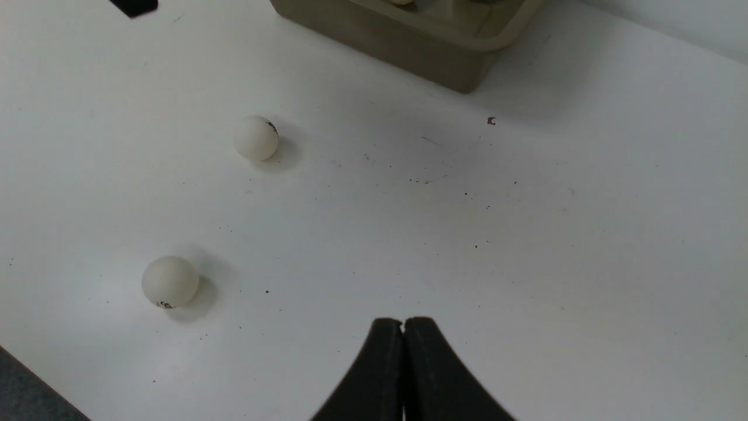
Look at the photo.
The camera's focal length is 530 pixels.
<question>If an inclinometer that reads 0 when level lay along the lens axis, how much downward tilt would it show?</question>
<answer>roughly 61°</answer>
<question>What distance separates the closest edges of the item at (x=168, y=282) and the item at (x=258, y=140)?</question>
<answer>roughly 11.1 centimetres</answer>
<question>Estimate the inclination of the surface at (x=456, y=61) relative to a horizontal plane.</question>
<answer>roughly 77°</answer>
